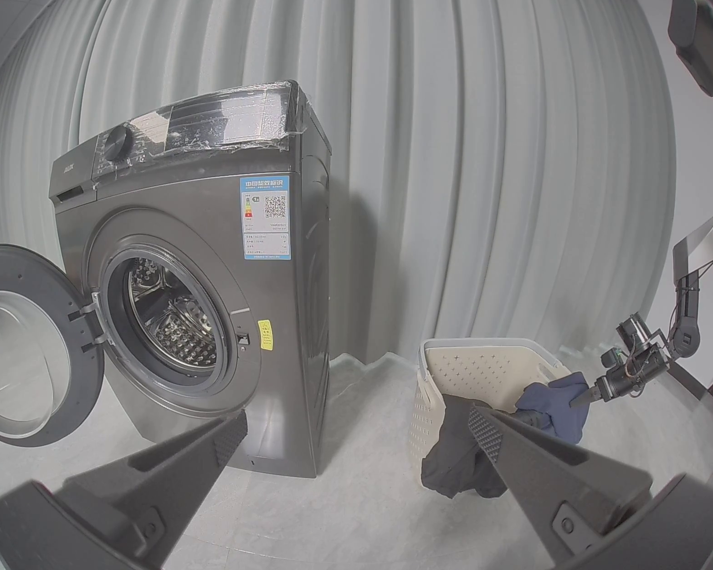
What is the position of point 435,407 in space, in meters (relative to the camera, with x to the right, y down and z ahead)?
(0.157, 0.241, 0.420)

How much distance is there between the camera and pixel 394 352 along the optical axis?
42.57 inches

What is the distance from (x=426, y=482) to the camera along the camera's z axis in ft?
1.20

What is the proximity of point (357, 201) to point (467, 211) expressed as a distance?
42.0 centimetres

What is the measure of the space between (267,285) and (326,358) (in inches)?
17.84

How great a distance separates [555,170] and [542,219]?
220mm

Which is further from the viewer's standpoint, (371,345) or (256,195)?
(371,345)

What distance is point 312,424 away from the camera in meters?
0.45

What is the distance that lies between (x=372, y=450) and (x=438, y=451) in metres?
0.35

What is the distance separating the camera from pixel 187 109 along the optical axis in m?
0.24

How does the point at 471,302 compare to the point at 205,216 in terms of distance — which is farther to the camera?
the point at 471,302

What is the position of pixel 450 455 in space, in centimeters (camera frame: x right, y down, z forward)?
(16.4, 29.2, 33.4)

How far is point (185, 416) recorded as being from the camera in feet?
1.40

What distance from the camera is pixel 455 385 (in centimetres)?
64.2

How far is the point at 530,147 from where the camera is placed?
71.7 cm

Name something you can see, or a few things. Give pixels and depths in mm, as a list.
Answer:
- grey front-load washing machine (217, 273): 323 mm
- steel drum (176, 323): 606 mm

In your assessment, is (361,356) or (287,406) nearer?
(287,406)

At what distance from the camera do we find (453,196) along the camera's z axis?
0.78 meters
